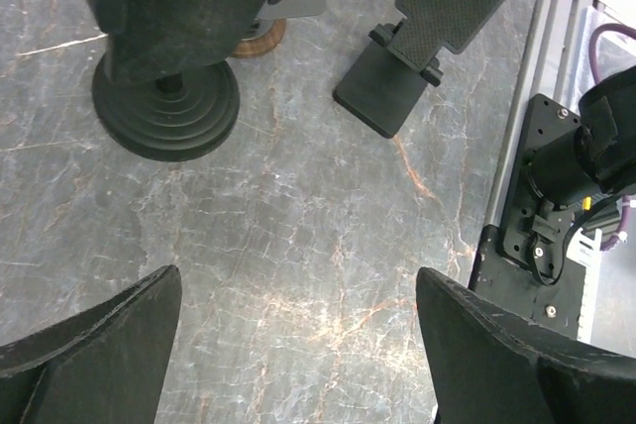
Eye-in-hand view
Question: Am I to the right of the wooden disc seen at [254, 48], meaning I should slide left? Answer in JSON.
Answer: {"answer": true}

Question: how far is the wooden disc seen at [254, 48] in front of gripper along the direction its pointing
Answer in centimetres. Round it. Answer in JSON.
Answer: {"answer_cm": 28}

